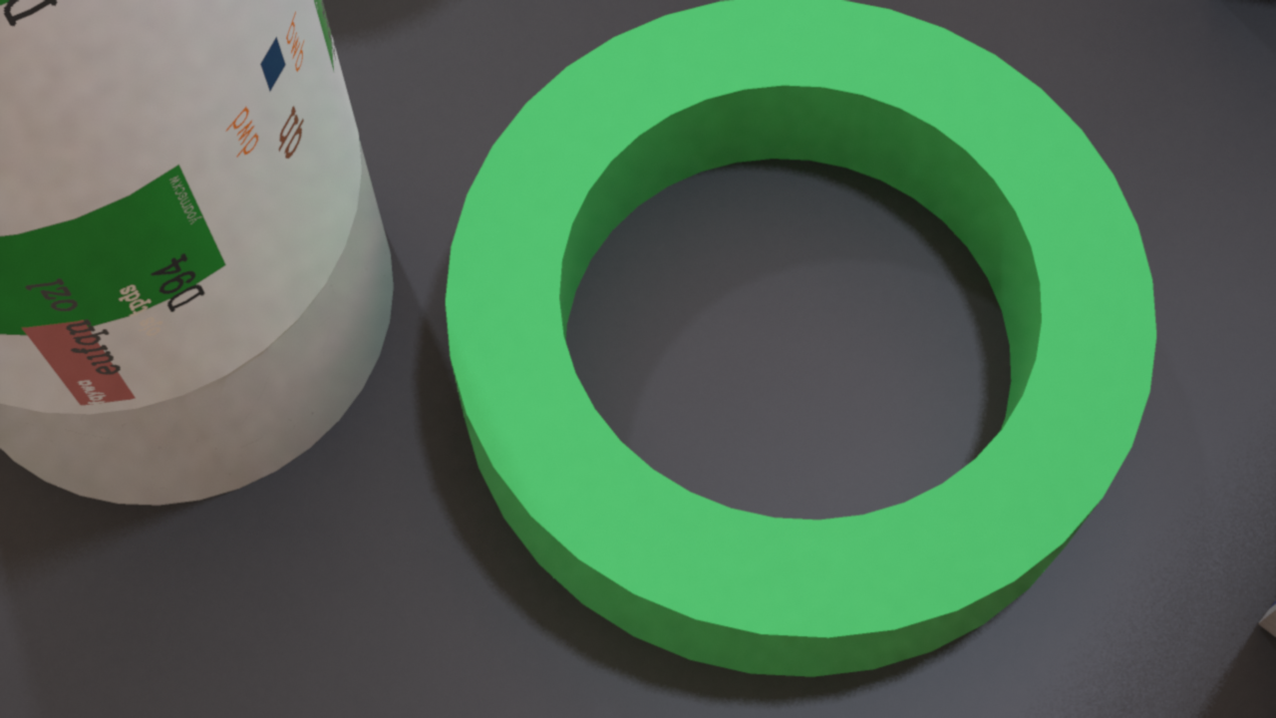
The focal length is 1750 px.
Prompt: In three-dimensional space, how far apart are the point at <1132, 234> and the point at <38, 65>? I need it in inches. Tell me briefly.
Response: About 6.9 in, straight-line.

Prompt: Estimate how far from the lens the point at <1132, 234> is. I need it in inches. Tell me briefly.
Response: 11.0 in from the camera.

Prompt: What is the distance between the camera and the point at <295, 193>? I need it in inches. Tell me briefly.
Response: Somewhere near 9.2 in.

